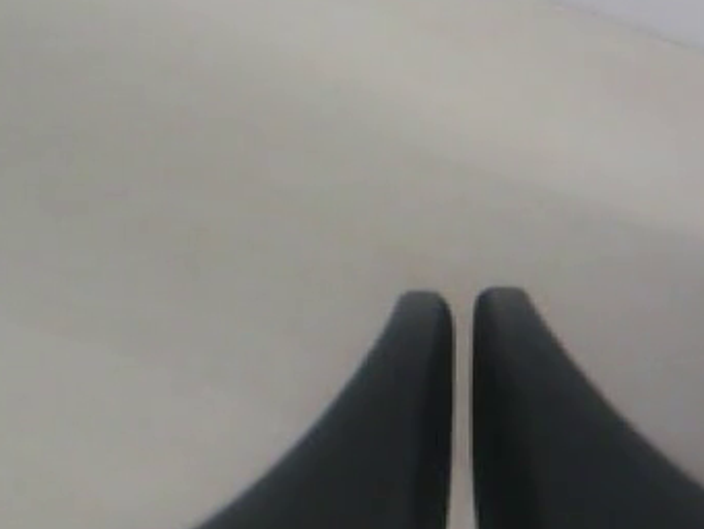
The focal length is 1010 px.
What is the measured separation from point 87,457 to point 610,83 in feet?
1.289

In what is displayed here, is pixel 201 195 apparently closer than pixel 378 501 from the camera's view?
No

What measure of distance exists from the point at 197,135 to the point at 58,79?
6.8 cm

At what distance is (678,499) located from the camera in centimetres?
7.5

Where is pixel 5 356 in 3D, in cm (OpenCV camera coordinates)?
(-11.1, 2.8, 35.3)

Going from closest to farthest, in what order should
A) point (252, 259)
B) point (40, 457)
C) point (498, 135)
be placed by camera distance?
point (40, 457), point (252, 259), point (498, 135)

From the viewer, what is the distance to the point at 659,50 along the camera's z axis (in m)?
0.651

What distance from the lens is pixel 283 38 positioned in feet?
1.792

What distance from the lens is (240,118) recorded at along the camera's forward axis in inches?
18.93

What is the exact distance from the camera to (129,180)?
0.430m

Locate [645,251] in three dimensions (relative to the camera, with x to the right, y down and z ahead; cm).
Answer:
(13.8, -0.6, 47.3)

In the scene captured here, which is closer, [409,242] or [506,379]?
[506,379]

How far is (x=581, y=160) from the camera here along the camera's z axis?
1.713ft

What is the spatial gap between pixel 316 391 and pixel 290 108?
17.5 centimetres

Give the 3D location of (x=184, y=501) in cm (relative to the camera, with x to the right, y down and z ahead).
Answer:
(-4.9, 7.0, 32.7)

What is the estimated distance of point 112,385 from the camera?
353 mm

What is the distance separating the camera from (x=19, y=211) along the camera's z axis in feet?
1.327

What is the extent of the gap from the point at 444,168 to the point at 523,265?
0.070 meters

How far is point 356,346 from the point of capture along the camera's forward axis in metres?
0.395

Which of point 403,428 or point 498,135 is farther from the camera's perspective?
point 498,135

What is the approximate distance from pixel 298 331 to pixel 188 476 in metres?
0.074

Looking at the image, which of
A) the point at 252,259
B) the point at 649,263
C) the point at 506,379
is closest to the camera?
the point at 506,379

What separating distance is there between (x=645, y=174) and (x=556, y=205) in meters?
0.074
